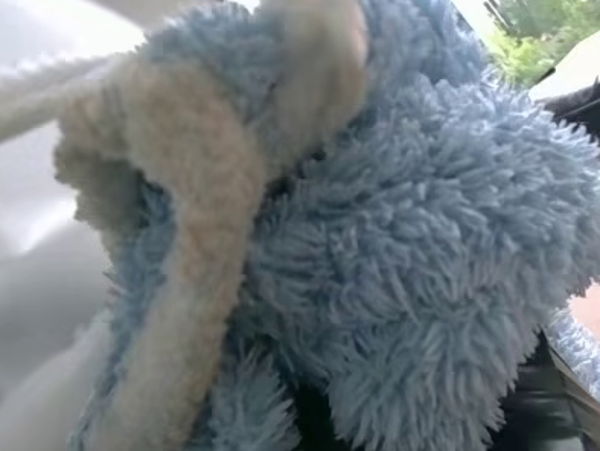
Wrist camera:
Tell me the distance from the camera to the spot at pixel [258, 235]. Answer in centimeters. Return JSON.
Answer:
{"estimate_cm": 6.2}
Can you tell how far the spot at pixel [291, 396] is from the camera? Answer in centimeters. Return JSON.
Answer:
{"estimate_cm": 6.0}
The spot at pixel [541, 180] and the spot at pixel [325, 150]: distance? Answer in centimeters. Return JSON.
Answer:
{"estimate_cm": 2.3}
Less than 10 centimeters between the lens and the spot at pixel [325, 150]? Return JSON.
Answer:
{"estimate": true}
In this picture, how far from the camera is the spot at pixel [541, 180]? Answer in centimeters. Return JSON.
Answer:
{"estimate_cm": 6.1}
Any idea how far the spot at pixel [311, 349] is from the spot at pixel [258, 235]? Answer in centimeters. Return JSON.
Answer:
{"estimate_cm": 1.3}
